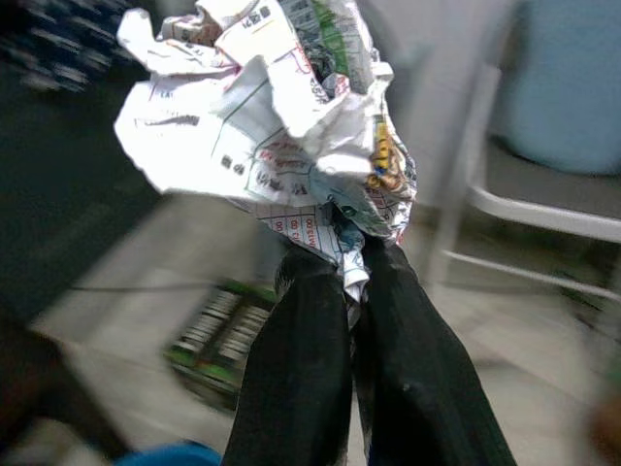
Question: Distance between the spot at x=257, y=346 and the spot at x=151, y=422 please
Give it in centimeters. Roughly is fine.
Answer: Going straight from the spot at x=257, y=346 to the spot at x=151, y=422 covers 91 centimeters.

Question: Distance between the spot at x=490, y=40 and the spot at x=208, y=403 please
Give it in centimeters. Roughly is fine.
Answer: Going straight from the spot at x=490, y=40 to the spot at x=208, y=403 covers 106 centimeters.

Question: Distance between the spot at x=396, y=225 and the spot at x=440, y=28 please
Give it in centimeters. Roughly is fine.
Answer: Going straight from the spot at x=396, y=225 to the spot at x=440, y=28 covers 106 centimeters.

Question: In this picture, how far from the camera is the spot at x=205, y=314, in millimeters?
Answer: Looking through the camera, the spot at x=205, y=314 is about 855 millimeters away.

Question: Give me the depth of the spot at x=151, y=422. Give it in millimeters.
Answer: From the lens, the spot at x=151, y=422 is about 822 millimeters away.

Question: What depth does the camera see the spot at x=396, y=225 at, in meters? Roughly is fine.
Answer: From the lens, the spot at x=396, y=225 is about 0.09 meters away.

